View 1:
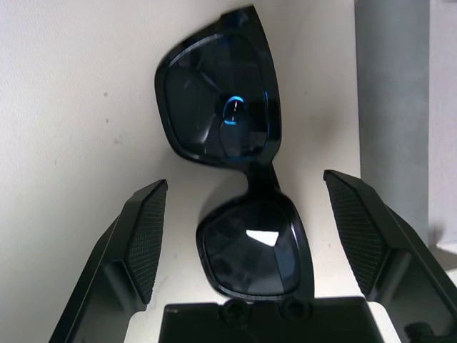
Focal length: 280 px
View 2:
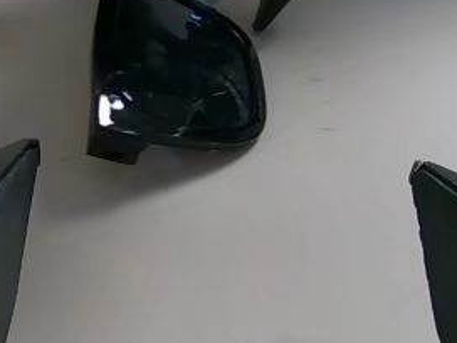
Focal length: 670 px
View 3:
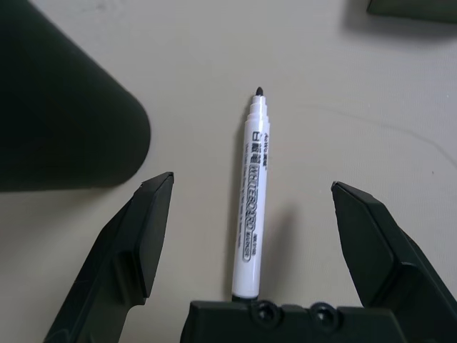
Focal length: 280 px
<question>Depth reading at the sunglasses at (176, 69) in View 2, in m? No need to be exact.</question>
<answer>I'd estimate 0.19 m.</answer>
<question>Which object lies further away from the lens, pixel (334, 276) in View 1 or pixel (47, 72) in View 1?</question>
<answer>Pixel (334, 276) in View 1 is more distant.</answer>
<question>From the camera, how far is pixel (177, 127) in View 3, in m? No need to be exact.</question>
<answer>0.17 m.</answer>
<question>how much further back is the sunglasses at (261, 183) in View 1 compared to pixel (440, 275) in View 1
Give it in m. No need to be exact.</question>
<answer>By about 0.08 m.</answer>
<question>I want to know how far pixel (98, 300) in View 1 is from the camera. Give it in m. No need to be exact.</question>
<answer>Approximately 0.07 m.</answer>
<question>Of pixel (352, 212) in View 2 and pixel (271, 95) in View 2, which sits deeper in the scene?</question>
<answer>That's pixel (271, 95) in View 2.</answer>
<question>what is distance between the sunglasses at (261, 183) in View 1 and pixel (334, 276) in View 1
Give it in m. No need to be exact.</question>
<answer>Somewhere around 0.08 m.</answer>
